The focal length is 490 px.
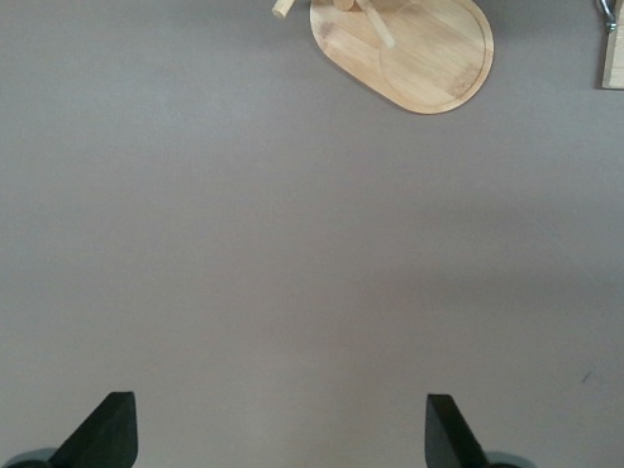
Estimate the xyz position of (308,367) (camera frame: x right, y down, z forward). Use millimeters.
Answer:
(-5, 177, 648)

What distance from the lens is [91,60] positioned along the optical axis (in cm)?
59.4

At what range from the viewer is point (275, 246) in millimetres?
621

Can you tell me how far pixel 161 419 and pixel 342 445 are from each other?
0.253m

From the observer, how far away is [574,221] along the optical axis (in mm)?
594

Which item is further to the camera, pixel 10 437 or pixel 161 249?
pixel 10 437

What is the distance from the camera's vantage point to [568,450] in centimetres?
64.7

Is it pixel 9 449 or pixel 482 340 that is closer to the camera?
pixel 482 340

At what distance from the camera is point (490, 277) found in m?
0.612

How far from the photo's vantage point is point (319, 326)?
0.637 meters

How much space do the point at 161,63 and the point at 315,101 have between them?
7.55 inches

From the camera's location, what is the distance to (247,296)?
2.085 feet

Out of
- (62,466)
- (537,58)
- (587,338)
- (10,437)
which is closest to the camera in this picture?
(62,466)

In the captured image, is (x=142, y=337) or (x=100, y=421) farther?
(x=142, y=337)

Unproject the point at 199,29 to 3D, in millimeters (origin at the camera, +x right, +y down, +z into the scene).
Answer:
(-134, -242, 581)

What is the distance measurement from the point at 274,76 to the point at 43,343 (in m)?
0.474

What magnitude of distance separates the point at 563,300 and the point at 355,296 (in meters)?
0.262

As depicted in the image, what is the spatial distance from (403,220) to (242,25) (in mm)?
302

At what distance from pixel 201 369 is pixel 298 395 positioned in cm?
13.4

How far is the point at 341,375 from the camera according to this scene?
2.124ft

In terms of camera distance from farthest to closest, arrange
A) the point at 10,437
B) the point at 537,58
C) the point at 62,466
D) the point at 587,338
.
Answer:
the point at 10,437 → the point at 587,338 → the point at 537,58 → the point at 62,466

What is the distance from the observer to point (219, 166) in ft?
1.994

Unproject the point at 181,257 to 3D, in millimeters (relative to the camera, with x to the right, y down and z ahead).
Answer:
(-168, 30, 632)
